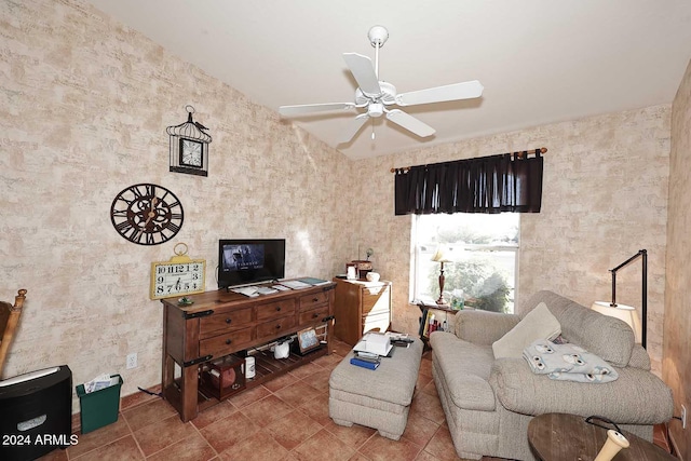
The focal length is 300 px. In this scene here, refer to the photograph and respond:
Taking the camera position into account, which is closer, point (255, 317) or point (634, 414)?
point (634, 414)

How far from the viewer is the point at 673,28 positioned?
173 cm

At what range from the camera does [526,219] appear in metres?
3.12

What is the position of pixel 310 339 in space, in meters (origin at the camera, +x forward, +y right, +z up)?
(3.27, -0.39, -1.20)

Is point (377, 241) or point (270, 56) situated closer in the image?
point (270, 56)

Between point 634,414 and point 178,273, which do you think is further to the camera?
point 178,273

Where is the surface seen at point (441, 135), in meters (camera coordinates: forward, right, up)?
(3.43, 1.10, 1.10)

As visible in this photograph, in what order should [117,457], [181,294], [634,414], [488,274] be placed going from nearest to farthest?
[634,414], [117,457], [181,294], [488,274]

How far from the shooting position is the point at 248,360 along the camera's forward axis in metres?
2.70

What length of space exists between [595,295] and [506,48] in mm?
2314

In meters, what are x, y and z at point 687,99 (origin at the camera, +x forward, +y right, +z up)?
(2.02, 2.33, 0.89)

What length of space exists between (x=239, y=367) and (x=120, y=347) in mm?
920

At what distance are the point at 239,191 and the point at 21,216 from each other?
1541mm

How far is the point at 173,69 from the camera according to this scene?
8.43ft

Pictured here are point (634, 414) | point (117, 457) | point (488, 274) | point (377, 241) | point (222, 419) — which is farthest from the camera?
point (377, 241)

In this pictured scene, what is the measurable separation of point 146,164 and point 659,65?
3853 millimetres

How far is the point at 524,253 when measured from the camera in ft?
10.2

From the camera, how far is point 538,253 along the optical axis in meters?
3.04

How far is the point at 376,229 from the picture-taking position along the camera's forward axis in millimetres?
4266

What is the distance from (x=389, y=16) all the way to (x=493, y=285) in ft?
9.31

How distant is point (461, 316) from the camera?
272 centimetres

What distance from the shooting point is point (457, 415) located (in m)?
1.86

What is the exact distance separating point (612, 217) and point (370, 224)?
2.62 m
